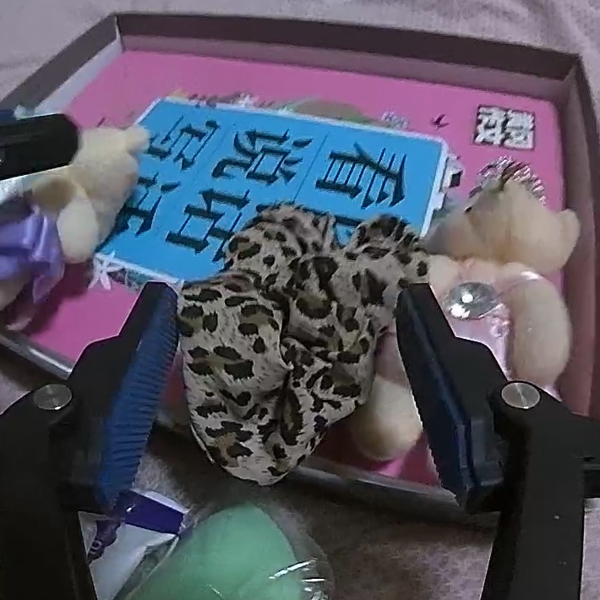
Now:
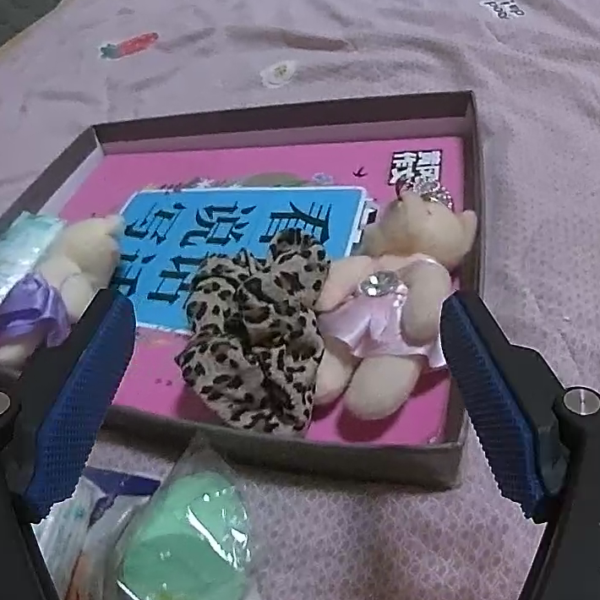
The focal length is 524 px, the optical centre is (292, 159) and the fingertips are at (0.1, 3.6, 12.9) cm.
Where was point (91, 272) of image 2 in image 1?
[99, 198]
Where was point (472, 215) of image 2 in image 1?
[573, 217]
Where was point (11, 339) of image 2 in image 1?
out of view
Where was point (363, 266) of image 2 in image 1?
[452, 275]
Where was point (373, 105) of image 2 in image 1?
[455, 44]
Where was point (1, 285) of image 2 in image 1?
out of view
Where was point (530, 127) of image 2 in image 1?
out of view
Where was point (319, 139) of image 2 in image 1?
[389, 72]
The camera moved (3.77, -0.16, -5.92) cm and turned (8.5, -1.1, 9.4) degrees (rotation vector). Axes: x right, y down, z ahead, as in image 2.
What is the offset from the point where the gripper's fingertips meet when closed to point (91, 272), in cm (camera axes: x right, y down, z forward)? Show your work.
Match in image 1: (99, 198)
Lens distortion: too large to triangulate
Depth by eye: about 25.6 cm
Right of the camera: about -10.5 cm
Down from the camera: about 5.9 cm
From the fingertips = (right, down, depth) - fingertips = (-10.5, 5.9, 25.6) - (0.1, 3.6, 12.9) = (-10.6, 2.3, 12.7) cm
Between the fingers? no
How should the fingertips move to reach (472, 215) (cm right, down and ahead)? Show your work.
Match in image 1: (573, 217)
Lens distortion: too large to triangulate
Depth by eye: about 22.4 cm
Right of the camera: about 8.1 cm
Down from the camera: about 2.5 cm
From the fingertips = (right, down, depth) - fingertips = (8.1, 2.5, 22.4) - (0.1, 3.6, 12.9) = (8.0, -1.1, 9.5) cm
Between the fingers? no
